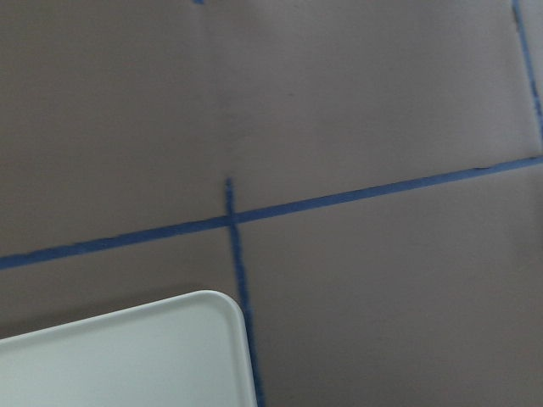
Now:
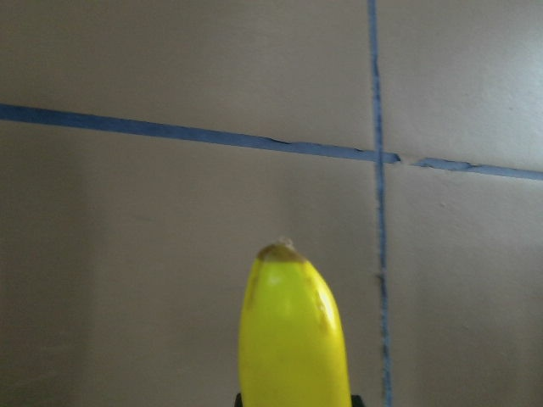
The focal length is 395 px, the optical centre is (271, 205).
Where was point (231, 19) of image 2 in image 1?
[470, 94]
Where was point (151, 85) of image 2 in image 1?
[441, 156]
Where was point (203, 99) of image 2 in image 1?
[470, 154]
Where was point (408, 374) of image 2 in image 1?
out of view
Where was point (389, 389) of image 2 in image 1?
out of view
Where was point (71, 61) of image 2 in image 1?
[400, 156]
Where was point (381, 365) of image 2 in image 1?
out of view
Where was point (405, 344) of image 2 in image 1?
out of view
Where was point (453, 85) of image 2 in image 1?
out of view
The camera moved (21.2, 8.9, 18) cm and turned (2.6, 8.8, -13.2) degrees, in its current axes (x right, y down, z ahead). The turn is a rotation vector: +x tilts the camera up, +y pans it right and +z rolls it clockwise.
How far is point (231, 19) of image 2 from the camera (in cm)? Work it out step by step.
Match in image 1: (470, 94)
Lens distortion: small
Corrected for the turn = (470, 94) rotated by (-2.6, -8.8, 13.2) degrees = (414, 157)
Shift in x = 414 − 231 = 183 px
Pixels from centre = 414 − 271 = 143 px
Depth = (focal length × move right − pixels from centre × move ahead) / shift = (395 × 21.2 − 143 × 18) / 183 = (8374 − 2574) / 183 = 5800 / 183 = 31.7 cm
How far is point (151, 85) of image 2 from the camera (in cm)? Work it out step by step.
Match in image 1: (441, 156)
Lens distortion: small
Corrected for the turn = (441, 156) rotated by (-2.6, -8.8, 13.2) degrees = (377, 207)
Shift in x = 377 − 151 = 226 px
Pixels from centre = 377 − 271 = 106 px
Depth = (focal length × move right − pixels from centre × move ahead) / shift = (395 × 21.2 − 106 × 18) / 226 = (8374 − 1908) / 226 = 6466 / 226 = 28.6 cm
